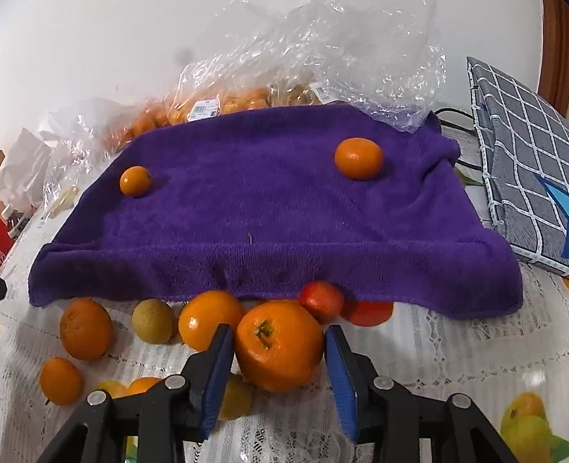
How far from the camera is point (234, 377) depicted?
10.8cm

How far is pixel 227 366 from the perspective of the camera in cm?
9.1

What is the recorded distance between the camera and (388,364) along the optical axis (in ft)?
0.387

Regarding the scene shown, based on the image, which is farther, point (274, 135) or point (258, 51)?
point (258, 51)

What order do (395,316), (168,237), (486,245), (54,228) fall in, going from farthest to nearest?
(54,228) > (168,237) > (395,316) > (486,245)

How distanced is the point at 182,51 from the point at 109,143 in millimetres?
210

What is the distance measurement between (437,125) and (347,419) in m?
0.295

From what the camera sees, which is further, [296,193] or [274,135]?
[274,135]

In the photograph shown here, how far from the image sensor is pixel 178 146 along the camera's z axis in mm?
296

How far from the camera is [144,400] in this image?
0.057m

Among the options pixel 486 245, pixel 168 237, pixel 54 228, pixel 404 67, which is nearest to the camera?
pixel 486 245

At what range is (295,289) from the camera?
0.145 metres

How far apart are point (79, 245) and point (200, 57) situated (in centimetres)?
34.5

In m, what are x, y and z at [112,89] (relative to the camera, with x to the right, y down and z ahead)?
(-0.359, -0.317, 0.428)

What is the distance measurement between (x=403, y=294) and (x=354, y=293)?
2.8 cm

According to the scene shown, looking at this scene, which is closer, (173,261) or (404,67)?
(173,261)

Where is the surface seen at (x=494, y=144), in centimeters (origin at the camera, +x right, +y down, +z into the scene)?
(20.5, -9.3, 19.4)

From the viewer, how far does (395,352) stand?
12.2 cm

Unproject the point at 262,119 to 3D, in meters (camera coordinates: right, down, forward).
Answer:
(-0.023, -0.126, 0.283)

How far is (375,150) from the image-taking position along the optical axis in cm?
20.3

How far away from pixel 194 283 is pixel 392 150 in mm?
210

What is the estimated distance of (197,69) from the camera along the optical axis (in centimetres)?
36.6

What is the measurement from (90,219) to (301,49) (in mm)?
331
